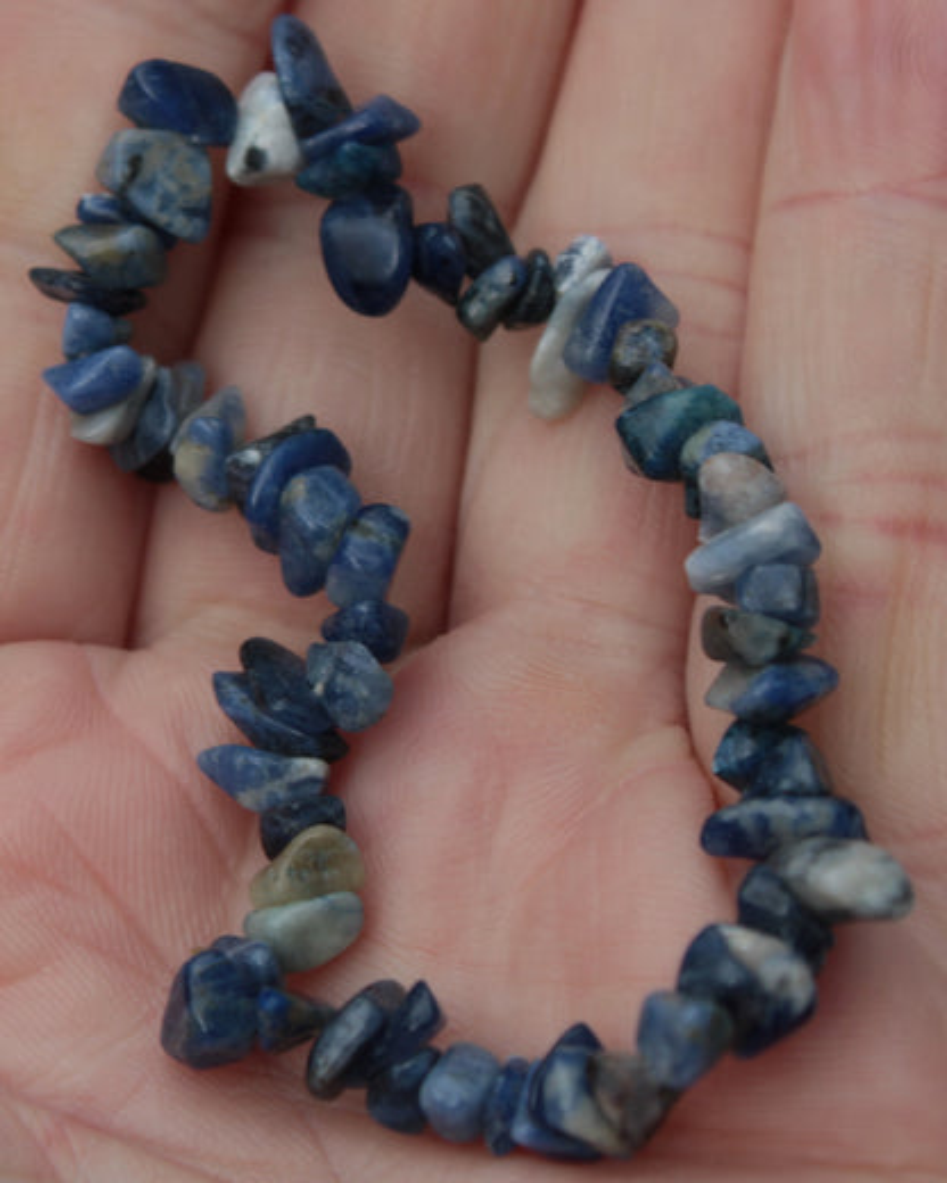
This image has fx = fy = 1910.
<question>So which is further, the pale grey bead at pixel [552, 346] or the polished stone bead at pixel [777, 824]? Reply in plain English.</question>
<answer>Farther: the pale grey bead</answer>
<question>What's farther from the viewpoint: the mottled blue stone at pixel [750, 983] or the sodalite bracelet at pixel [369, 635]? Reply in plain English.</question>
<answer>The sodalite bracelet, by depth.</answer>
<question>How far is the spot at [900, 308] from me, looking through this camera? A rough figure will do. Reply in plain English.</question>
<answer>It's about 13 cm away.</answer>
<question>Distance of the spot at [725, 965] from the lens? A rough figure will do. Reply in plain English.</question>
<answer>11 cm, roughly.</answer>
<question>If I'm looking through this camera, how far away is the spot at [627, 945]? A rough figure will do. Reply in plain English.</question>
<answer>Its depth is about 11 cm.</answer>
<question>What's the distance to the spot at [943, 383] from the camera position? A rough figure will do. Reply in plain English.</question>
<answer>12 cm from the camera.</answer>
